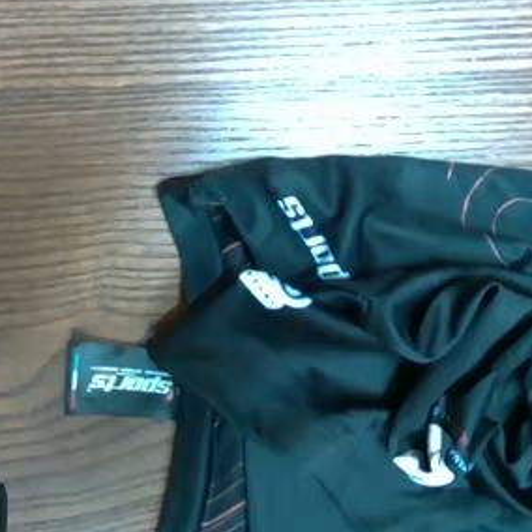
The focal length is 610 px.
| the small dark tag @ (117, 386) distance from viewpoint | 24.5 cm |
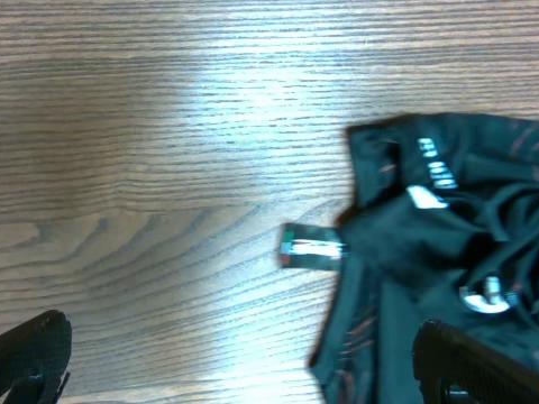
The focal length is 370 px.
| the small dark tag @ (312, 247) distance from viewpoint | 24.4 cm |
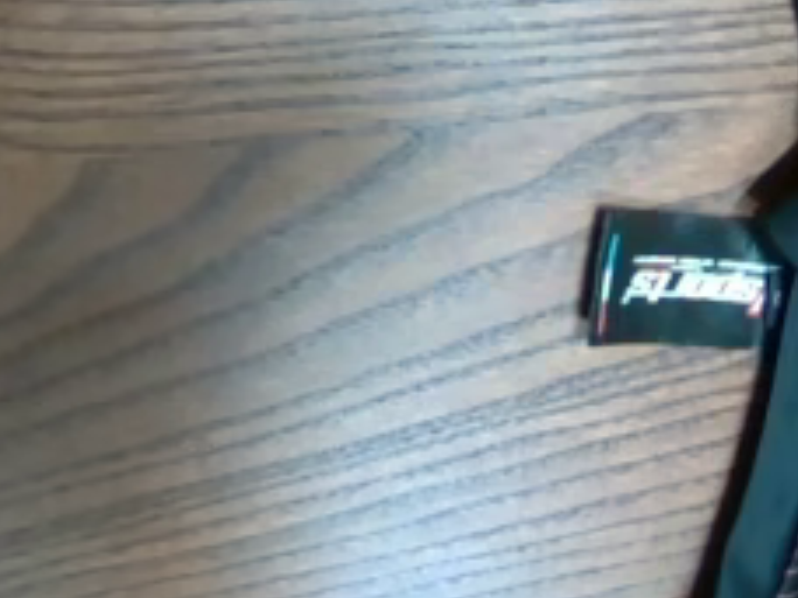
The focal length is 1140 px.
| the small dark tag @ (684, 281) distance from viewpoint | 24.6 cm |
